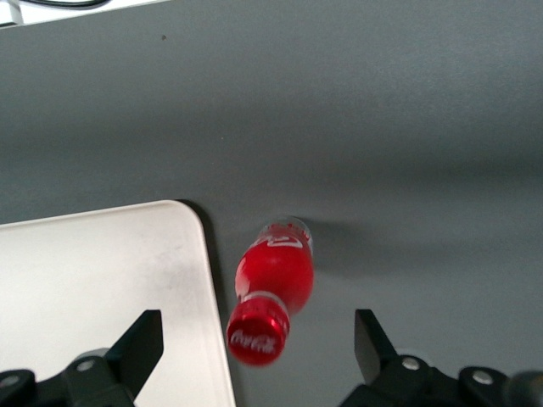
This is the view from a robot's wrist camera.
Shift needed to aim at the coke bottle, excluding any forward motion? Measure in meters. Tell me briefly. Correction is 0.009 meters right and 0.012 meters up.
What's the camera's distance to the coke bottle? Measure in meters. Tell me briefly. I'd say 0.177 meters.
